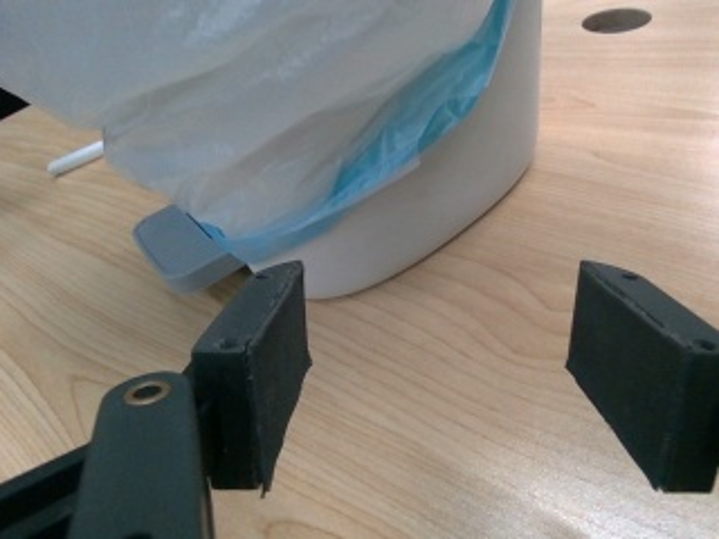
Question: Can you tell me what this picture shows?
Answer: A robot gripper's two dark fingers are open in front of a pale bin with a thin plastic bag hanging over its side and a grey pedal at its base, on a wood-grain surface.

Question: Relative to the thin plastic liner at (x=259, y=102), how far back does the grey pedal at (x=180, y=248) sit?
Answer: About 9 cm further away.

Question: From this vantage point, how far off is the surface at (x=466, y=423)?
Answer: 16 cm from the camera.

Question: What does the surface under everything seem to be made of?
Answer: It seems to be made of light wood or a wood-look laminate.

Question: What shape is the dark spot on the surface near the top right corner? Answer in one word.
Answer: Oval

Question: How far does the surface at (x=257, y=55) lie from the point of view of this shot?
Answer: Approximately 13 cm.

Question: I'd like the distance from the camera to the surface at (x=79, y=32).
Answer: Around 14 cm.

